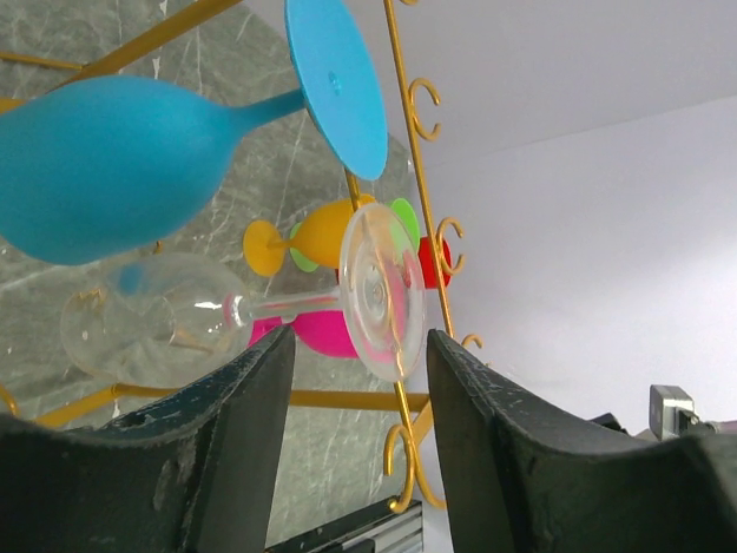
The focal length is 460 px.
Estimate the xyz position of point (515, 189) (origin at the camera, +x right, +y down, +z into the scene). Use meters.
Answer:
(0.297, -0.176, 0.933)

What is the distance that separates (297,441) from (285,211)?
12.60 inches

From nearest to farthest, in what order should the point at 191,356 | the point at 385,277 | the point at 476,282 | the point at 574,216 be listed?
the point at 385,277 < the point at 191,356 < the point at 574,216 < the point at 476,282

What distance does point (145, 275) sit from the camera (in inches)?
8.33

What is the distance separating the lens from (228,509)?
0.090 meters

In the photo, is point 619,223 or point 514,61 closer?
point 514,61

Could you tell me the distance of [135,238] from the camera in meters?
0.208

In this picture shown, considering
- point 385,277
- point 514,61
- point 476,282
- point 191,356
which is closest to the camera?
point 385,277

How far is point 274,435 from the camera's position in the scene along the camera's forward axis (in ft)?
0.421

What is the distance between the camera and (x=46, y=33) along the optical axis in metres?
0.405

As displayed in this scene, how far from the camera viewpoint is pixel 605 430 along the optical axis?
7.4 centimetres

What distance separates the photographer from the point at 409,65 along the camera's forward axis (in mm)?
738

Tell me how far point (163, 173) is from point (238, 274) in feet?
1.285

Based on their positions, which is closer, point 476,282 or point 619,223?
point 619,223

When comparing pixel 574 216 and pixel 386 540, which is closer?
pixel 386 540

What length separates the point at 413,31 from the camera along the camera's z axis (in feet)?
2.183

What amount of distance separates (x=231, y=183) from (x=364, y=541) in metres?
0.590

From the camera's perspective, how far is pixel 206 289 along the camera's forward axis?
0.212 metres

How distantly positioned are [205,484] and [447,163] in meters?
1.018

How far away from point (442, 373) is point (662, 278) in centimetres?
78.9

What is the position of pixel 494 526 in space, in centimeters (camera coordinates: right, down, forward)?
(2.1, 4.2, 7.7)

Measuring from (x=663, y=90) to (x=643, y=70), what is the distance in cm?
7.1

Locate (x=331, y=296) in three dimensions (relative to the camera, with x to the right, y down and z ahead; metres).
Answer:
(-0.015, 0.008, 0.183)
